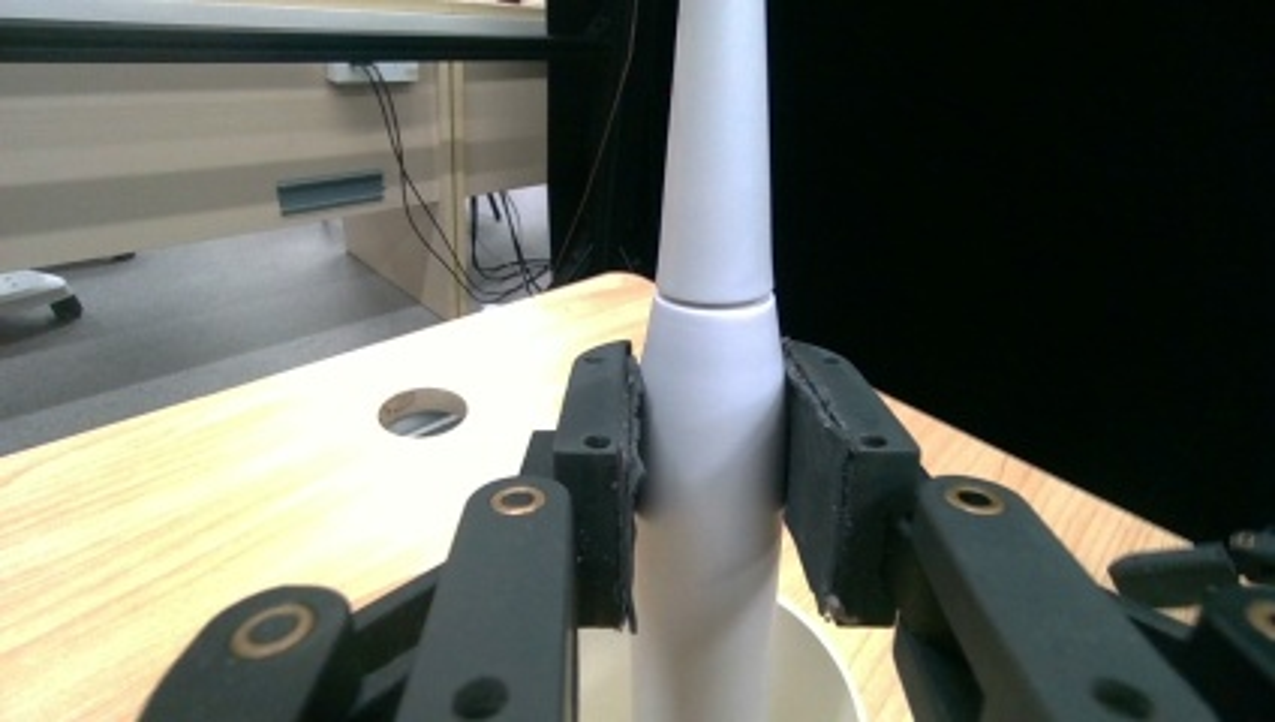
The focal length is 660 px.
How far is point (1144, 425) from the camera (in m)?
0.767
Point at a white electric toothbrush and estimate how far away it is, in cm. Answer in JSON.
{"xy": [714, 356], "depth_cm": 9.0}
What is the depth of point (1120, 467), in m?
0.793
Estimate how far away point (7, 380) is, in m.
1.259
